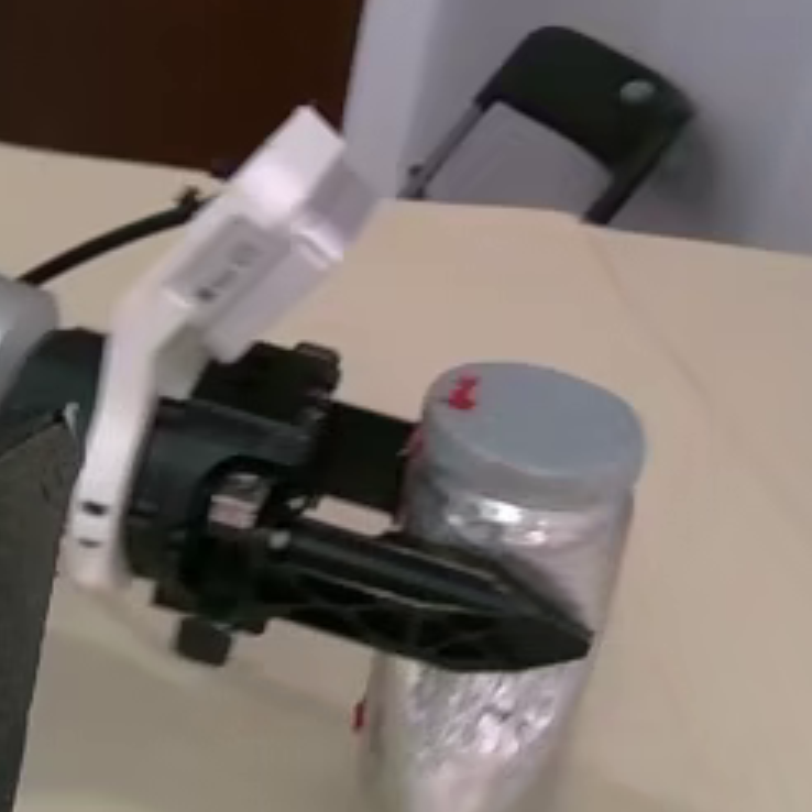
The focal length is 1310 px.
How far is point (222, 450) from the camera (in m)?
0.278
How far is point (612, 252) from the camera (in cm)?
76.1
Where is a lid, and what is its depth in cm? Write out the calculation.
Position in the image: (533, 437)
Opposite edges: (422, 423), (645, 446)
Span in the image = √((645 − 422)² + (446 − 423)²) = 224 px
Physical span ≈ 5.2 cm
Depth = focal length × physical span ÷ span in the image = 1310 × 5.2 ÷ 224 = 30.4 cm
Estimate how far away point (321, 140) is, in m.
0.271
